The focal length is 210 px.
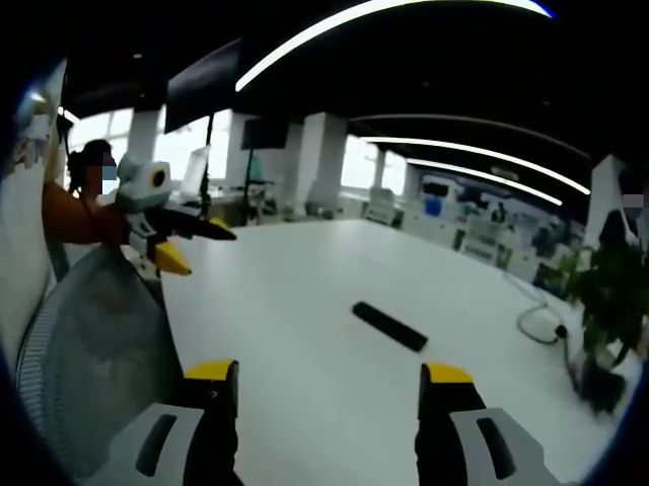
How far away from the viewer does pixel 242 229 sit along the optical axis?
0.818m

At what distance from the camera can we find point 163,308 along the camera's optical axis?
0.318 m

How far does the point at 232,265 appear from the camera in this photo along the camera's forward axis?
0.505m

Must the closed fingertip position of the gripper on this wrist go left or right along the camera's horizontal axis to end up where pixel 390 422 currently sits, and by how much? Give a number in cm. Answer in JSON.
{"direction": "right", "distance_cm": 6.2}

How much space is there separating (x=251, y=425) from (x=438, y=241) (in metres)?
3.014

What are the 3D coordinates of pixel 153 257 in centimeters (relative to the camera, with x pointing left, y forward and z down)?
(18.5, 17.6, -0.2)

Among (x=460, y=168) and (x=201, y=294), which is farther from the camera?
(x=460, y=168)

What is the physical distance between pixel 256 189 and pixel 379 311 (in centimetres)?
217.9

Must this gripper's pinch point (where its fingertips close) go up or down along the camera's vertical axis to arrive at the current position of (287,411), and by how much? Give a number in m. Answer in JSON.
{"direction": "down", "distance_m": 0.111}

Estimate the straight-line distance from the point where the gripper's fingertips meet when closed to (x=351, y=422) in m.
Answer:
0.136

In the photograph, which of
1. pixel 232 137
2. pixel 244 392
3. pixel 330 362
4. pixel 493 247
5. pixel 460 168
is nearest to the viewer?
pixel 244 392

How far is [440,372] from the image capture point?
0.280 ft

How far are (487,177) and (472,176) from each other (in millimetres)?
333

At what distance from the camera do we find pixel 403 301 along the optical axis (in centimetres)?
45.5

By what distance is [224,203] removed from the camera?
73.11 inches

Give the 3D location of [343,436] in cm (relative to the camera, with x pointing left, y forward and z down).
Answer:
(-1.8, 16.6, 18.5)

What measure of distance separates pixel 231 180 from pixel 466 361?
12.715 ft

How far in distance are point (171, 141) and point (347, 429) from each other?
385.9 centimetres

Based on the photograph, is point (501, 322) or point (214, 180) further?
point (214, 180)

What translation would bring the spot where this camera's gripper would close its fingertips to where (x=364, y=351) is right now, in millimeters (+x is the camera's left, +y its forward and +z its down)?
(-46, 170, 84)

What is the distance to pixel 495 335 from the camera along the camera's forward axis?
33.9 cm

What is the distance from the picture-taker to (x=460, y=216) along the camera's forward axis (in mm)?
2888

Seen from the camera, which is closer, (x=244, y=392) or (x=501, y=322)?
(x=244, y=392)

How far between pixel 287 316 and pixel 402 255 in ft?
1.825

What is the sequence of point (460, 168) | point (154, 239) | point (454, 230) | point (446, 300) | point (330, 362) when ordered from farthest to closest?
point (460, 168) > point (454, 230) > point (446, 300) > point (330, 362) > point (154, 239)

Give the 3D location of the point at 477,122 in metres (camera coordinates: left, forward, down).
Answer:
(-2.515, 2.348, -2.294)

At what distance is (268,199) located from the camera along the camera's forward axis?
235.8 centimetres
